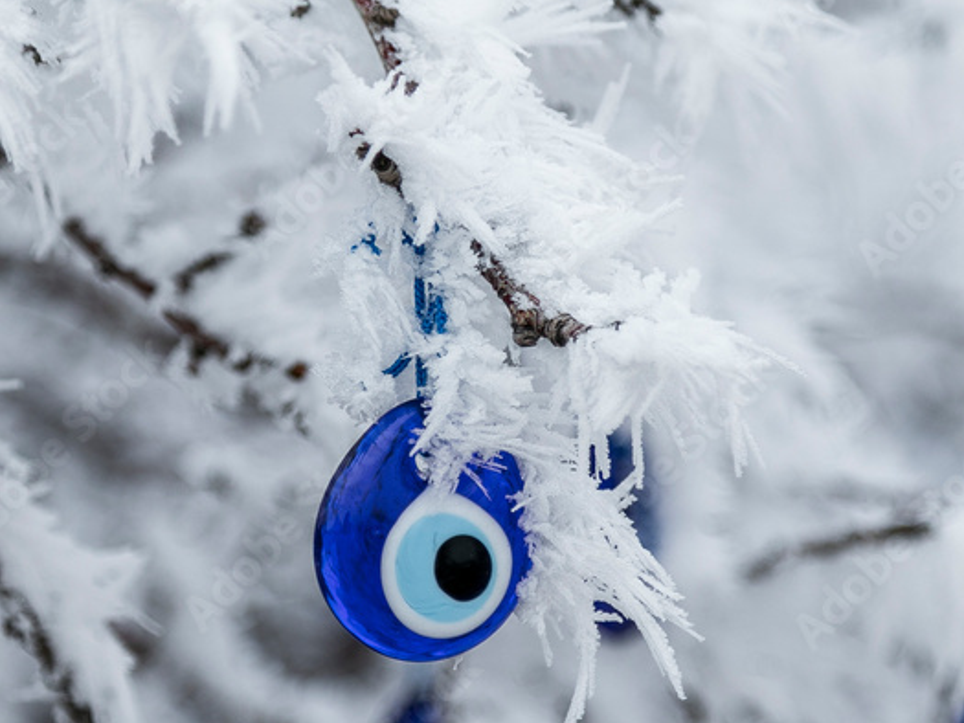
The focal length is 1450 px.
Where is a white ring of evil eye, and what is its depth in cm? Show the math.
Location: (423, 560)
Opposite edges: (432, 637), (447, 492)
Span in the image = sqrt((447 - 432)^2 + (637 - 492)^2) = 146 px
Physical span ≈ 2.8 cm
Depth = focal length * physical span / span in the image = 1450 * 2.8 / 146 = 27.8 cm
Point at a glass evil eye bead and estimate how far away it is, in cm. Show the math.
Location: (417, 547)
Opposite edges: (368, 428), (459, 652)
Span in the image = sqrt((459 - 368)^2 + (652 - 428)^2) = 242 px
Physical span ≈ 4.7 cm
Depth = focal length * physical span / span in the image = 1450 * 4.7 / 242 = 28.2 cm
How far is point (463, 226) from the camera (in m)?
0.270
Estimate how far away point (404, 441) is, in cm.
28.1
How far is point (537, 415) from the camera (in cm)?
27.2
